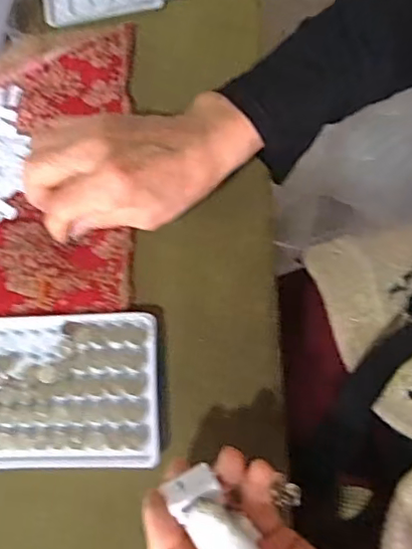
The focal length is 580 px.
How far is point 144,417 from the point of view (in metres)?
0.355

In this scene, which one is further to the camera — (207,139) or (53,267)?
(53,267)

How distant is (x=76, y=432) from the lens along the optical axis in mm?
348

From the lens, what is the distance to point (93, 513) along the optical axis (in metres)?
0.351

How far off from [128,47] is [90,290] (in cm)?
19.7

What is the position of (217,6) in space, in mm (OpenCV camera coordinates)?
(8, -221, 477)

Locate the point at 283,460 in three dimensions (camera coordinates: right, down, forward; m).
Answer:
(0.046, 0.113, 0.361)

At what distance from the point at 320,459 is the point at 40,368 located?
0.855 ft

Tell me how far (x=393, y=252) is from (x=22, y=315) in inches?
11.78

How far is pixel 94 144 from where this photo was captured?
0.339 metres

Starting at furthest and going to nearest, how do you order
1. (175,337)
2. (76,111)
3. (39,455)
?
(76,111), (175,337), (39,455)

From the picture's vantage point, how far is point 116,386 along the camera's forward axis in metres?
0.358

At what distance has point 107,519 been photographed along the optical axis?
0.351 m

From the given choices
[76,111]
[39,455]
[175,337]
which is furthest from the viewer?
[76,111]

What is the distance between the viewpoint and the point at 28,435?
1.139ft

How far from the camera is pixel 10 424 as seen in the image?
13.73 inches

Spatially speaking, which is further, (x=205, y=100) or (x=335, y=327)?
(x=335, y=327)

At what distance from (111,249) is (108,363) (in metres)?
0.080

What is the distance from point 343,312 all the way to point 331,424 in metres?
0.090

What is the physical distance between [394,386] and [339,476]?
13.2cm

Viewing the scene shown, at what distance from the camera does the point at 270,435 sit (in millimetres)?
366

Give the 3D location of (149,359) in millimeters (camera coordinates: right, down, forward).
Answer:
(-37, 54, 367)

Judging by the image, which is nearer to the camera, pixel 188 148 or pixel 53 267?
pixel 188 148
